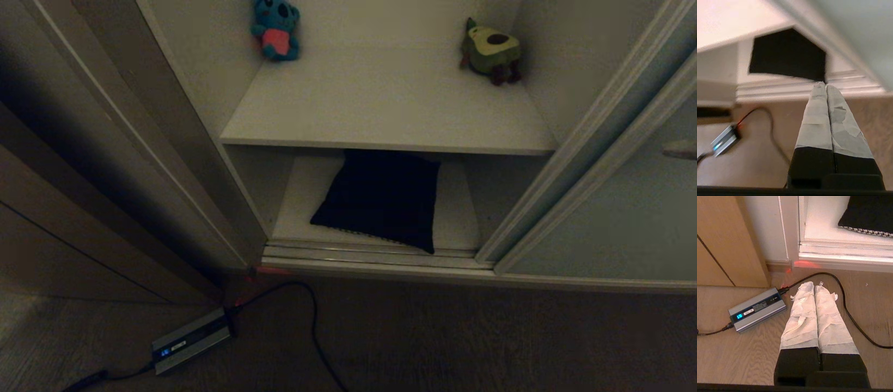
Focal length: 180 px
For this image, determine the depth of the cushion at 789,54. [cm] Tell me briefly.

About 80.7 centimetres from the camera.

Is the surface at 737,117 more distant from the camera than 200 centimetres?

no

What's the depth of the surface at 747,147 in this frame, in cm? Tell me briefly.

About 112.0 centimetres from the camera.

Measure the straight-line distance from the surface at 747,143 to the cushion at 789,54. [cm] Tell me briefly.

Somewhere around 64.2 centimetres.

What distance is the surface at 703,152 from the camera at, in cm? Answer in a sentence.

That's 136.0 centimetres.

